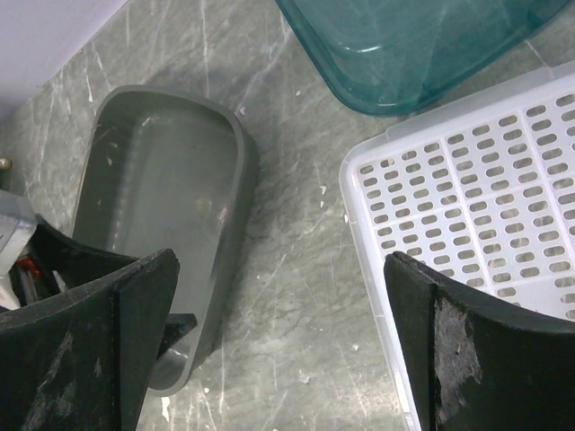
So which is further, the point at column 357, row 197 or the point at column 280, row 215?
point at column 280, row 215
What is the depth separation between the point at column 401, row 175 and the point at column 475, row 43, the farther of the two in cm? Number only.
7.2
Compute the depth of the point at column 359, row 259 in camera coordinates. (in cm) Number only.
36.7
Quick one: depth of the point at column 424, row 392 in cm? Number only.
10.9
